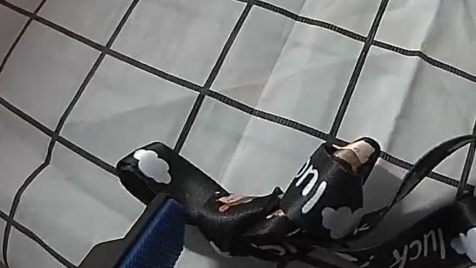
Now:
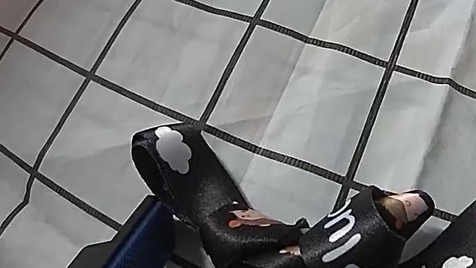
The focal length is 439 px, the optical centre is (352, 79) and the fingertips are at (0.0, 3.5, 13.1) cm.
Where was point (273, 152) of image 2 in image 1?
[267, 113]
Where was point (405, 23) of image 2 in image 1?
[383, 3]
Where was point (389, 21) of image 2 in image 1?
[368, 1]
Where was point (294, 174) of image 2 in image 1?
[285, 132]
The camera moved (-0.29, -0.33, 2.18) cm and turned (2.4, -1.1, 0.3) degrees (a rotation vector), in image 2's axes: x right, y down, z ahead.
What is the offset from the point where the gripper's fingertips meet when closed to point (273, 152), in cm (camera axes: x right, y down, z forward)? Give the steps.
Match in image 1: (267, 113)
Lens distortion: small
With the camera's turn undone = (267, 113) rotated by (-2.4, 1.1, -0.3) degrees = (276, 132)
Disparity in y = 132 - 152 = -20 px
Pixels from centre = 132 - 79 = 53 px
Depth = (focal length * move down - pixels from centre * move ahead) / disparity = (439 * (-0.33) - 53 * 2.18) / (-20) = (-144.87 - 115.54) / (-20) = -260.41 / (-20) = 13.0 cm
Right of the camera = (x - centre x) * depth / focal length = (273 - 352) * 13.0 / 439 = -2.3 cm
Down from the camera = (y - centre y) * depth / focal length = (152 - 79) * 13.0 / 439 = 2.2 cm
From the fingertips = (right, down, depth) - fingertips = (-2.3, 2.2, 13.0) - (0.0, 3.5, 13.1) = (-2.3, -1.3, -0.1) cm
If I closed now, would that point be between the fingertips? maybe
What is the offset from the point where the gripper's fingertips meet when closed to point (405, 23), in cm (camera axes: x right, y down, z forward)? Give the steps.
Match in image 1: (383, 3)
Lens distortion: small
With the camera's turn undone = (383, 3) rotated by (-2.4, 1.1, -0.3) degrees = (391, 22)
Disparity in x = 391 - 405 = -14 px
Pixels from centre = 391 - 352 = 39 px
Depth = (focal length * move right - pixels from centre * move ahead) / disparity = (439 * (-0.29) - 39 * 2.18) / (-14) = (-127.31 - 85.02) / (-14) = -212.33 / (-14) = 15.2 cm
Right of the camera = (x - centre x) * depth / focal length = (405 - 352) * 15.2 / 439 = 1.8 cm
Down from the camera = (y - centre y) * depth / focal length = (23 - 79) * 15.2 / 439 = -1.9 cm
From the fingertips = (right, down, depth) - fingertips = (1.8, -1.9, 15.2) - (0.0, 3.5, 13.1) = (1.8, -5.4, 2.1) cm
If I closed now, would that point be between the fingertips? no
